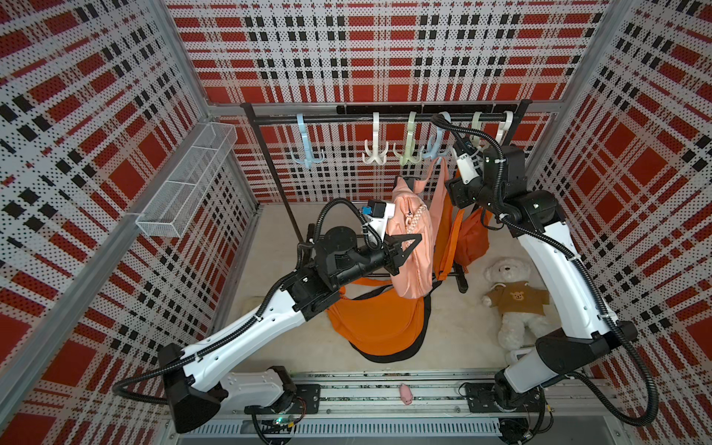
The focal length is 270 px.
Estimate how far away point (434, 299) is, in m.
0.940
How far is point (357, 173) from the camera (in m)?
1.171
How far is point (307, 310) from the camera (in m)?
0.462
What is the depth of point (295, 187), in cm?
122.3
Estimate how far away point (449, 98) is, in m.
0.912
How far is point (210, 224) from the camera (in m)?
0.951
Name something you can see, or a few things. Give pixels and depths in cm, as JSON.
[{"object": "white wire mesh basket", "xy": [212, 148], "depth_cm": 81.2}]
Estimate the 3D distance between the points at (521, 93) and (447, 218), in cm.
48.7
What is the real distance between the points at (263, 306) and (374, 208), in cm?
25.5
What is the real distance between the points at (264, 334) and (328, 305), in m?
0.113
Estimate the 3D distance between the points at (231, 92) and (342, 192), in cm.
56.6
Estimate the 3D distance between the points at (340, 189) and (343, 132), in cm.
29.9
